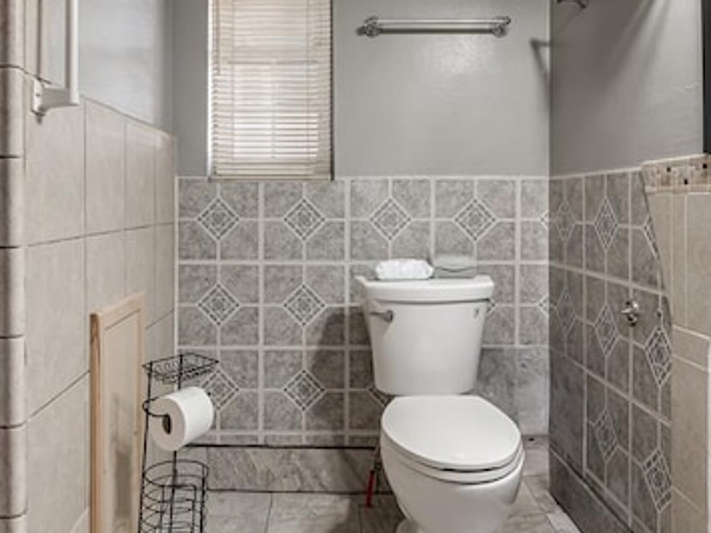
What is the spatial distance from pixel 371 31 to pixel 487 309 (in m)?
1.10

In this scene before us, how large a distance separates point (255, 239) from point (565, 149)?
1.17 meters

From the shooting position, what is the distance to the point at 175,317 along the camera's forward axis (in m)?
2.56

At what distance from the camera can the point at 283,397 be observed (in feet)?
8.66

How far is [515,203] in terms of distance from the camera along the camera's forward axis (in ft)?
8.67

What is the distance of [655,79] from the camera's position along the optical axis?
1.83 metres

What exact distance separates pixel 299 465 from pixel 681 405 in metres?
1.41

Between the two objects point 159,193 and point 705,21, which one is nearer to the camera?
point 705,21

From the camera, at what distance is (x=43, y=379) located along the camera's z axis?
1.32m

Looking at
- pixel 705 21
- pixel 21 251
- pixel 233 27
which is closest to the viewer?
pixel 21 251

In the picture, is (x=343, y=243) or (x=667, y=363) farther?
(x=343, y=243)

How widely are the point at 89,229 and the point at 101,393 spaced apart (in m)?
0.40

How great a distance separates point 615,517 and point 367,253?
1143mm

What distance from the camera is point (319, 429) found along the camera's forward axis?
2.65 meters

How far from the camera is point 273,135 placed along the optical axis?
2.58m

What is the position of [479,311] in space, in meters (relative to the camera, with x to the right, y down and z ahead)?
(0.41, 0.14, 2.38)

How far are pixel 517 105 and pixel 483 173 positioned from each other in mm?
290

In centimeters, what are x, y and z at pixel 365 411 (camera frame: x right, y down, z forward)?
(3, 53, 265)

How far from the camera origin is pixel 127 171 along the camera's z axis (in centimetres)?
188

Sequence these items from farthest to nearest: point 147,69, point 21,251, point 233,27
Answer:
point 233,27
point 147,69
point 21,251

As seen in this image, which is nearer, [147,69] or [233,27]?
[147,69]

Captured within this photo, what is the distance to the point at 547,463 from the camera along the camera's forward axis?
8.94ft

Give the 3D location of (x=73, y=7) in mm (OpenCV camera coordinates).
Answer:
(-536, -492, 1225)
